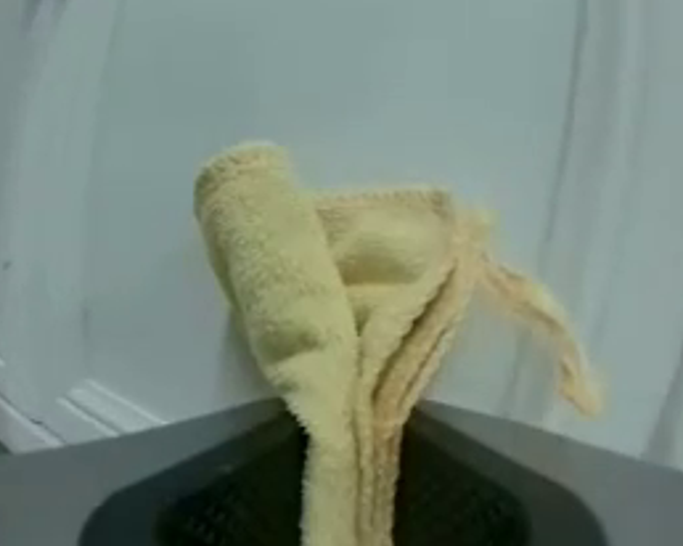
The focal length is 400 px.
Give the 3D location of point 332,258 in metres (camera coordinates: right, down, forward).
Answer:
(-0.002, -0.004, 0.101)

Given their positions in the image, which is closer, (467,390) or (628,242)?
(628,242)

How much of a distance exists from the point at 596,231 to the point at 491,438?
0.066 metres

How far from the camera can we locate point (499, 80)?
0.343 ft

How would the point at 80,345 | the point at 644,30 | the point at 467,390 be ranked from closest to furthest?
the point at 644,30, the point at 467,390, the point at 80,345

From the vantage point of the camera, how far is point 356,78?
0.119m

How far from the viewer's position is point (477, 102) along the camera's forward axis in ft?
0.355

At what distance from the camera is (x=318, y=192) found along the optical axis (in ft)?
0.430

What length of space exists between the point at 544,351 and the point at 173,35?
186 millimetres

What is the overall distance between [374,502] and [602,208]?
101 mm

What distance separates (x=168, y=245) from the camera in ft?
0.513

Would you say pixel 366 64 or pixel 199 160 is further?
pixel 199 160

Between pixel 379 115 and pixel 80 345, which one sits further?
pixel 80 345

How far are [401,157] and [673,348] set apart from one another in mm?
104

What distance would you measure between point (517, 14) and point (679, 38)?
5.0 cm

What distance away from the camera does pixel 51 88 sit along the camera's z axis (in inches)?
6.61

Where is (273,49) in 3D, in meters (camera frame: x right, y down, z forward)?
(-0.025, -0.078, 0.126)

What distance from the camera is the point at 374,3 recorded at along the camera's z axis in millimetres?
112

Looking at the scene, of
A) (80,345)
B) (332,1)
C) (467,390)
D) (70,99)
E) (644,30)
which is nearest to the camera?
(644,30)

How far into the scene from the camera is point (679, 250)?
95mm

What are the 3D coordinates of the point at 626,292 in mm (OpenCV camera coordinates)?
(84, 8, 103)

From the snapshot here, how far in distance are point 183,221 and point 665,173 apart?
0.546 ft

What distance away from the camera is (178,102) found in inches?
5.64
